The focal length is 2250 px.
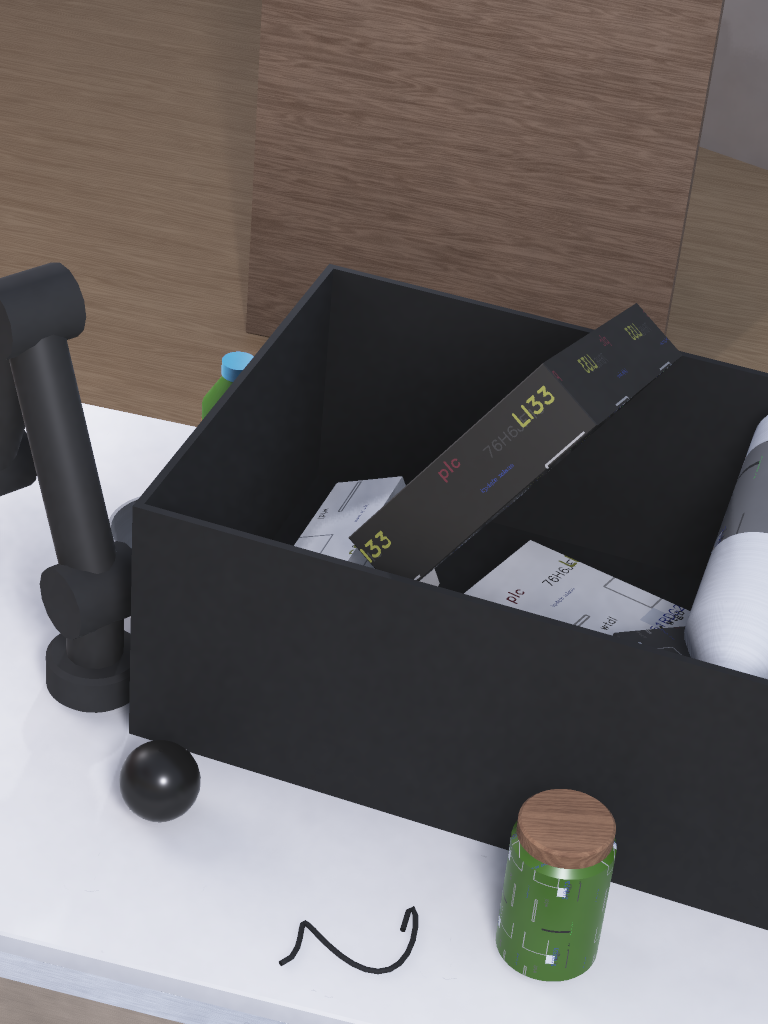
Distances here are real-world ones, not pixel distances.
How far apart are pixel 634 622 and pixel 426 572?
26.3cm

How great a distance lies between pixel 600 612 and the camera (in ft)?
6.027

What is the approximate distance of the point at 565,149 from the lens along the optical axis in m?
3.624

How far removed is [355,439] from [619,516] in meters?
0.249

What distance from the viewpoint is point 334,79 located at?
3657 mm

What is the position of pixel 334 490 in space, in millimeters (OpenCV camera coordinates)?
(-41, -18, 1882)

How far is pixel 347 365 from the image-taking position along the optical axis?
78.58 inches

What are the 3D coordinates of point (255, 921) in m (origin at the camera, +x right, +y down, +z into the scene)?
(-0.092, 0.294, 1.617)

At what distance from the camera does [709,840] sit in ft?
5.323

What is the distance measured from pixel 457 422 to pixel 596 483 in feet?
0.438

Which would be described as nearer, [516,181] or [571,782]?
[571,782]

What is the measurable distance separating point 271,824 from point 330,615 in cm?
18.0

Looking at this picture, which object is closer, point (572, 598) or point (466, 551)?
point (572, 598)

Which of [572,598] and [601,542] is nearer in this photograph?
[572,598]

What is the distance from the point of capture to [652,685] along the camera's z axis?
61.61 inches

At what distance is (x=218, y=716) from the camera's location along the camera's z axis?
5.661ft

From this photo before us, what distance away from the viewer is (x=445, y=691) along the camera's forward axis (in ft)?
5.358
